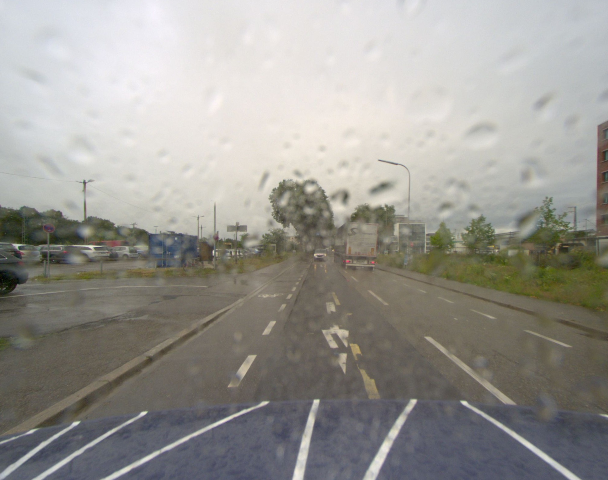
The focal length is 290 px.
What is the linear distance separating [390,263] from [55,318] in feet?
83.5

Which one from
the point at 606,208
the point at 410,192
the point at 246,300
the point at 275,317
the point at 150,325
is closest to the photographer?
the point at 150,325

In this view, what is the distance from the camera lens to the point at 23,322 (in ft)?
21.0

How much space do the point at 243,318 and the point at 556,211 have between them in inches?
901

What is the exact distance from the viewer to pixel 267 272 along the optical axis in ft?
69.9

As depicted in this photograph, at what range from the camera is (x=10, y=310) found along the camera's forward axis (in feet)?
24.7

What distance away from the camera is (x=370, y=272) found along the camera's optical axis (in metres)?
21.1

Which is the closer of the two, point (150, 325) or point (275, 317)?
point (150, 325)

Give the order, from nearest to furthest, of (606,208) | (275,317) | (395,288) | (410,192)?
(275,317), (395,288), (410,192), (606,208)

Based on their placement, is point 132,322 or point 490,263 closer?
point 132,322

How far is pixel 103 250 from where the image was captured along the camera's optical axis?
27006mm

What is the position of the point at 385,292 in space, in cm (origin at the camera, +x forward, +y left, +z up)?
(1121, -325, -208)

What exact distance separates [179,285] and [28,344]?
8.12 meters

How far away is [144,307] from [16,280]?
4.31 metres

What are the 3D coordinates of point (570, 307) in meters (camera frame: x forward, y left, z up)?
(7.98, -7.85, -1.99)

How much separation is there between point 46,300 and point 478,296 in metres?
14.2

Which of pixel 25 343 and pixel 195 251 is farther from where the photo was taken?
pixel 195 251

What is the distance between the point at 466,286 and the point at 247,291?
10.6m

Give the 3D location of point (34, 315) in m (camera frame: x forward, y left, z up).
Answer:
(7.02, 6.35, -1.81)

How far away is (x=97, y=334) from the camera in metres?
5.72

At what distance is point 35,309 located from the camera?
7774 millimetres

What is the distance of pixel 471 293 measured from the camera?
11060 mm

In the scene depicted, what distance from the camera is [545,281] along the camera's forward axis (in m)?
10.9
